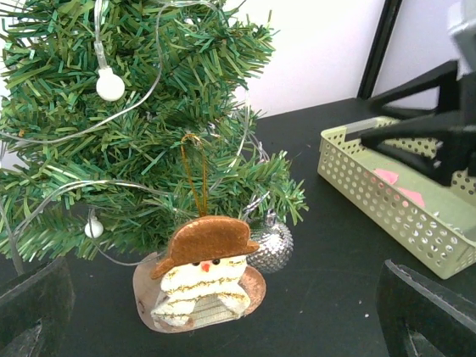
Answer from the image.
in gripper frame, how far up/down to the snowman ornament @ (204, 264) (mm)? down by 64
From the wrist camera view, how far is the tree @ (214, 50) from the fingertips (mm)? 127
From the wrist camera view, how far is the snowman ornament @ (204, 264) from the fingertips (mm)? 102
